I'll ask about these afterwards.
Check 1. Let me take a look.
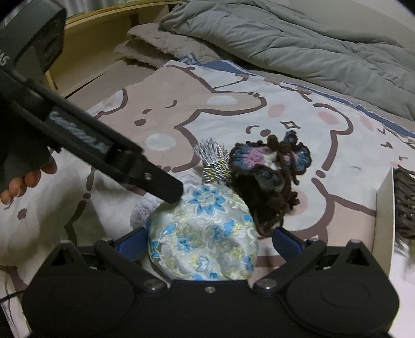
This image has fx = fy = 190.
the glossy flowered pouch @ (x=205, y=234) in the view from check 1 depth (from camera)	12.5 centimetres
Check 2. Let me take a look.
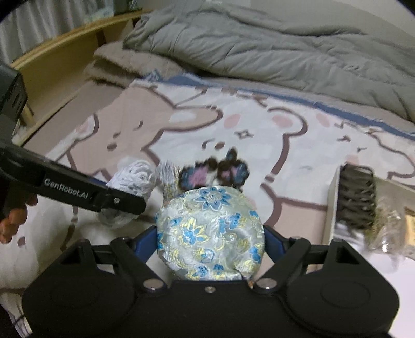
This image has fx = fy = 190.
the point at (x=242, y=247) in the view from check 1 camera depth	11.9 centimetres
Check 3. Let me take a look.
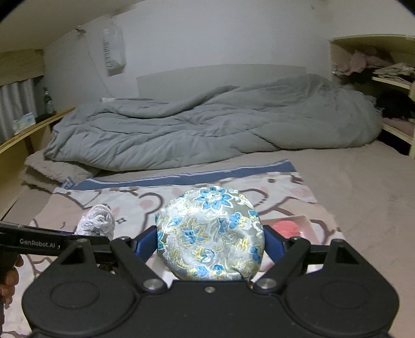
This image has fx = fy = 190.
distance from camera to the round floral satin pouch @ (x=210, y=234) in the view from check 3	11.3 centimetres
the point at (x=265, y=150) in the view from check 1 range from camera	17.2 centimetres
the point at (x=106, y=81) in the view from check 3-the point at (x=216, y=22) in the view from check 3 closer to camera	the point at (x=216, y=22) in the view from check 3
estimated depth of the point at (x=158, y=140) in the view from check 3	81.6 centimetres
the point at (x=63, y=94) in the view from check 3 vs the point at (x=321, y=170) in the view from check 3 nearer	the point at (x=321, y=170) in the view from check 3
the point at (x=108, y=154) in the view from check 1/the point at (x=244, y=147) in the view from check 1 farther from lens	the point at (x=244, y=147) in the view from check 1
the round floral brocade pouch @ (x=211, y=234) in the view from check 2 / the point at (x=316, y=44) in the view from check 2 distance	88.4 centimetres
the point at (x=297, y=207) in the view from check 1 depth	19.9 centimetres
